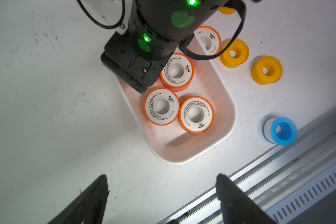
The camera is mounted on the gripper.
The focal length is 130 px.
In the approach direction, what's the distance between the fingertips and the metal rail at (300, 154)? Answer: 139mm.
Could you tell me how far to the left or right the metal rail at (300, 154) is from the fingers? Answer: Right 290mm.
